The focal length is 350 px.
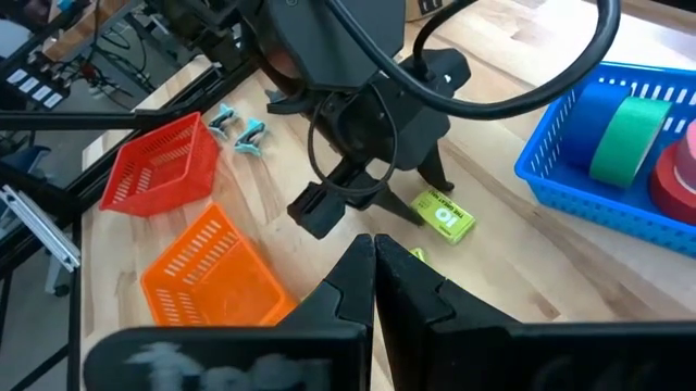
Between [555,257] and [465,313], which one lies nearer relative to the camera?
[465,313]

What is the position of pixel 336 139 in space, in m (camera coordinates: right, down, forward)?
(-0.007, -0.041, 0.260)

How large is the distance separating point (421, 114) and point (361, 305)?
0.17 m

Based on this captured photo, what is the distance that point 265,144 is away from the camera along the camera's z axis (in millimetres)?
475

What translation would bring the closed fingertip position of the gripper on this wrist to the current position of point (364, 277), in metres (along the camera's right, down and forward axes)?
(-0.007, -0.001, -0.033)

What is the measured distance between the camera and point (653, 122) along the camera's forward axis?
0.22 metres

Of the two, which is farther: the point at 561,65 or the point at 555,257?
the point at 561,65

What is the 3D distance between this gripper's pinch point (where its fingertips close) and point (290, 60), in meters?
0.12

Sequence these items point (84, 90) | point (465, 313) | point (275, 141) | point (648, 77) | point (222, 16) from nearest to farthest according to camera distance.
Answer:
point (465, 313) → point (222, 16) → point (648, 77) → point (275, 141) → point (84, 90)

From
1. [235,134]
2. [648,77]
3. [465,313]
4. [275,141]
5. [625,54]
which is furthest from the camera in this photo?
[235,134]

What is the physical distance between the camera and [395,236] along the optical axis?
12.99 inches

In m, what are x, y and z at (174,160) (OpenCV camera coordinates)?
(-0.263, -0.054, 0.536)

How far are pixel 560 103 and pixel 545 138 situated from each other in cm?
3.0

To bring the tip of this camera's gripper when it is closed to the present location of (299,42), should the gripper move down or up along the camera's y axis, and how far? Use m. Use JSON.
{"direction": "up", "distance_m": 0.091}

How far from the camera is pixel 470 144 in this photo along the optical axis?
0.34 metres

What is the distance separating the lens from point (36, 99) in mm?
1456

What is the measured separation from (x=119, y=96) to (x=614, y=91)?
75.38 inches

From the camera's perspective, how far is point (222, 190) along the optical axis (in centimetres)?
46.7

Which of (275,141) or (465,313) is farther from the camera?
(275,141)

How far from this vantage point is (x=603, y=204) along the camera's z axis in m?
0.22

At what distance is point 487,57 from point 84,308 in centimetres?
59.9

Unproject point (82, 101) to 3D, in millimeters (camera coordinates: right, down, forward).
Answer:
(-1193, -424, 1573)

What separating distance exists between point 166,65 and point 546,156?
98.12 inches

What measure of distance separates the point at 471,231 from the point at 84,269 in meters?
0.54

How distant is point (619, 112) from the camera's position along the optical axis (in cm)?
23.2

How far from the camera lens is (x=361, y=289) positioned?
0.232 ft

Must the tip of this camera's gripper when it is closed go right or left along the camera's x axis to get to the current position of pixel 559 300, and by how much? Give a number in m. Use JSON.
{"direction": "right", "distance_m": 0.142}
